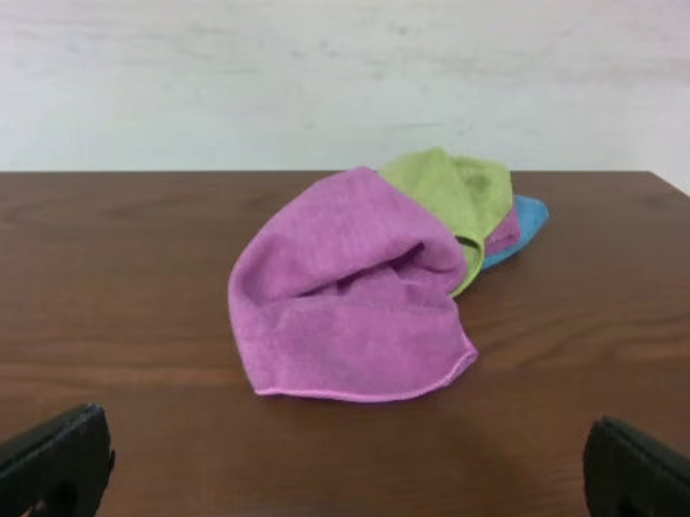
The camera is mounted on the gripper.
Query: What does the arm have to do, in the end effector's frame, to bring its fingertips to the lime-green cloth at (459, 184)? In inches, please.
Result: Move 3.9 inches right, 1.6 inches down and 14.0 inches forward.
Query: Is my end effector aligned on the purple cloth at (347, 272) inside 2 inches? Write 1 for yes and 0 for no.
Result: 0
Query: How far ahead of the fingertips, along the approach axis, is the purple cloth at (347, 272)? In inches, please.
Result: Still 9.7 inches.
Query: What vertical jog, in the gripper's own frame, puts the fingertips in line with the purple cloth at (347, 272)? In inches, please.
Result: The gripper's vertical error to the purple cloth at (347, 272), expressed in its own frame, is 3.0 inches down.
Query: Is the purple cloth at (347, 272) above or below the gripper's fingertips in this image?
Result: The purple cloth at (347, 272) appears above the gripper's fingertips in the image.
